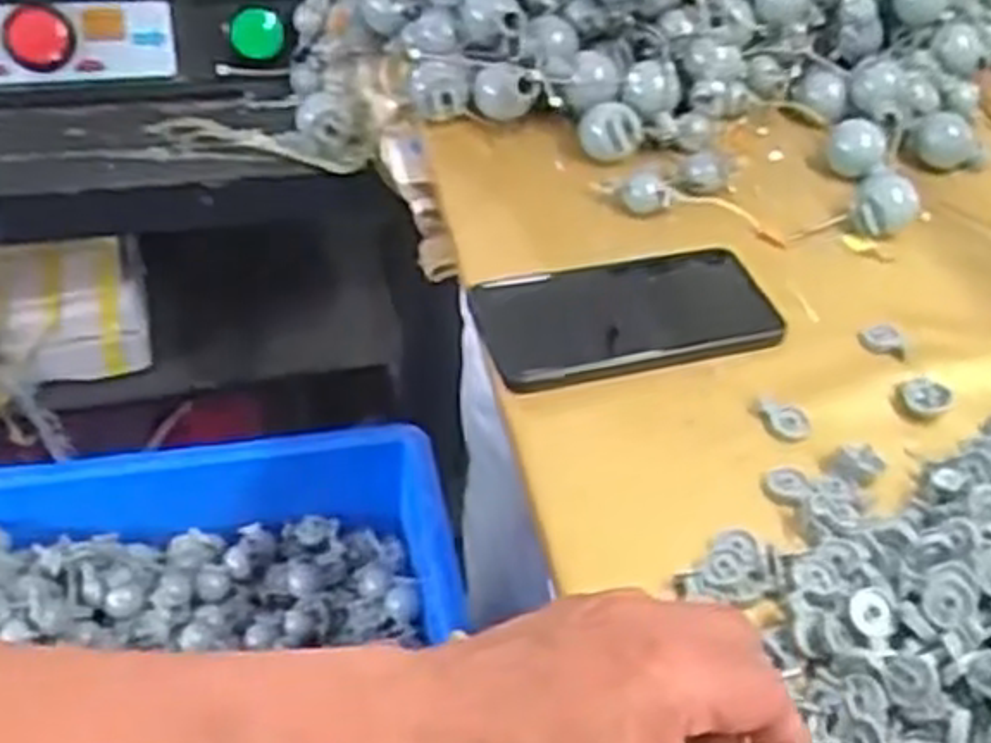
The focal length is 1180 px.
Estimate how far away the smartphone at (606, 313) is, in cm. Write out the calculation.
Edges: (482, 343), (763, 293)
Physical size across the line of sight ~ 15.0 cm
Apparent size = sqrt((763 - 482)**2 + (343 - 293)**2) = 285 px
Distance from the camera = focal length * physical size / apparent size = 1180 * 15.0 / 285 = 62.1 cm
